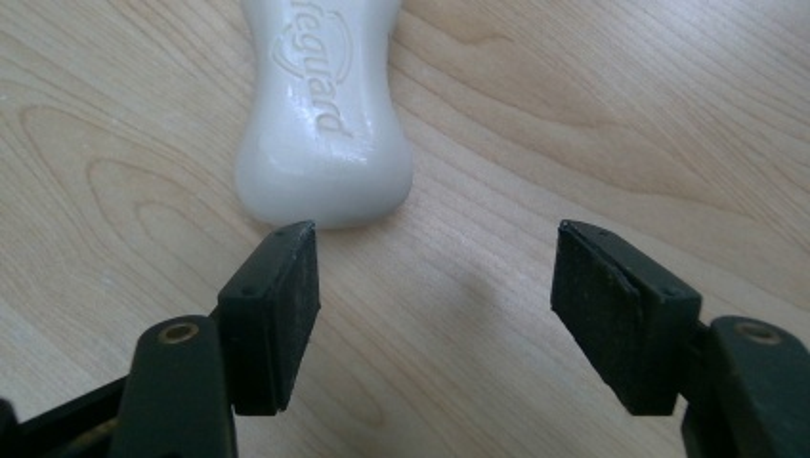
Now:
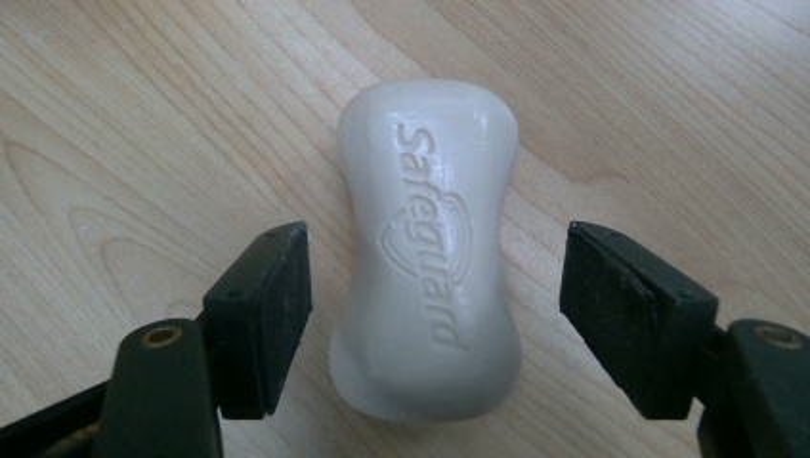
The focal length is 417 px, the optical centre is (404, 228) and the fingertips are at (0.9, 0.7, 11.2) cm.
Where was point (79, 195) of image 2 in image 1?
out of view
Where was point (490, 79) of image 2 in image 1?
out of view
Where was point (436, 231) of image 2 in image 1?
[319, 41]
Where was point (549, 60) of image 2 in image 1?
out of view
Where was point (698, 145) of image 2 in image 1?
[572, 13]
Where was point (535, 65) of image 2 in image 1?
out of view
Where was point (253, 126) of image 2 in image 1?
[169, 7]
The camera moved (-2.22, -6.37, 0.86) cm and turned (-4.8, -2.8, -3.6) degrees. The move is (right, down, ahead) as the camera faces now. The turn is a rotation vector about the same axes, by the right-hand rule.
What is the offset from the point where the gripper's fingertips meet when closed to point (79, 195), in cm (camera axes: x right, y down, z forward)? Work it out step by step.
Same point in image 1: out of view, so can't triangulate
Depth ≈ 13.2 cm
Right of the camera = (x − centre x) × depth / focal length = (79 − 404) × 13.2 / 417 = -10.3 cm
Down from the camera = (y − centre y) × depth / focal length = (195 − 228) × 13.2 / 417 = -1.0 cm
From the fingertips = (right, down, depth) − fingertips = (-10.3, -1.0, 13.2) − (0.9, 0.7, 11.2) = (-11.2, -1.7, 2.0) cm
Between the fingers? no
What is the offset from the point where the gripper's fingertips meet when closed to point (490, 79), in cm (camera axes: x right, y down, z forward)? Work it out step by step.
Same point in image 1: out of view, so can't triangulate
Depth ≈ 14.0 cm
Right of the camera = (x − centre x) × depth / focal length = (490 − 404) × 14.0 / 417 = 2.9 cm
Down from the camera = (y − centre y) × depth / focal length = (79 − 228) × 14.0 / 417 = -5.0 cm
From the fingertips = (right, down, depth) − fingertips = (2.9, -5.0, 14.0) − (0.9, 0.7, 11.2) = (2.0, -5.7, 2.8) cm
Between the fingers? no
